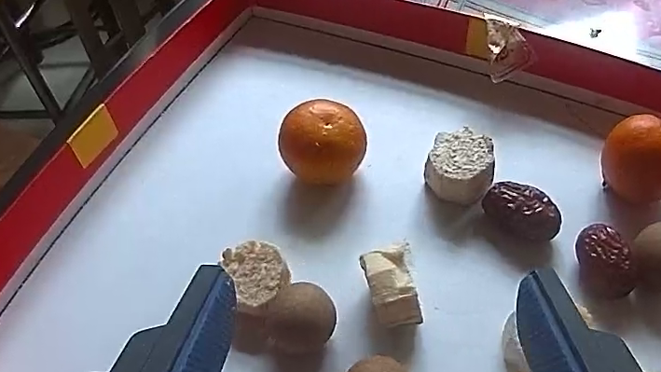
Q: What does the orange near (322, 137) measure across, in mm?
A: 33 mm
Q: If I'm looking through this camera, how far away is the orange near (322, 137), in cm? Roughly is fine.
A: Estimated at 21 cm.
